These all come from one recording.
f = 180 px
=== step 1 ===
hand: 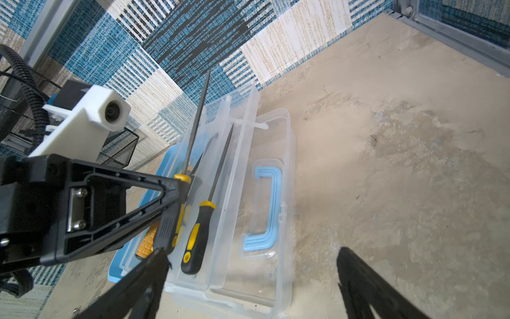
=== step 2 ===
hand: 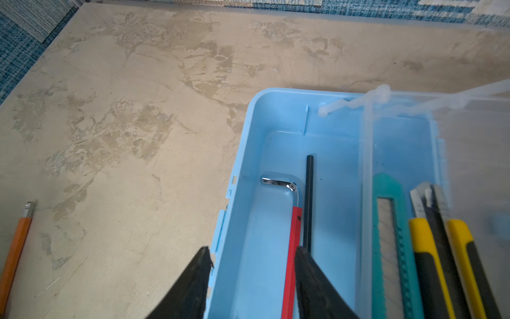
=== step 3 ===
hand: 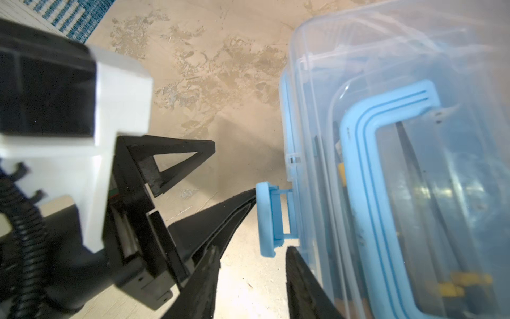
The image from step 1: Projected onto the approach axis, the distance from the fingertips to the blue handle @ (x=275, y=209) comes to 15 centimeters.
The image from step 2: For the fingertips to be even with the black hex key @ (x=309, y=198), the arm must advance 10 centimeters.
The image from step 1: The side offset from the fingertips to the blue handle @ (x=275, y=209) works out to 4 centimeters right.
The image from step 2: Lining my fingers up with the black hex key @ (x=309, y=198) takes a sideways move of 7 centimeters right.
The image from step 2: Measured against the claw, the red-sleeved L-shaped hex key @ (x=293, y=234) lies right.
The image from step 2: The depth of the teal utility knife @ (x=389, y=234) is 11 centimeters.
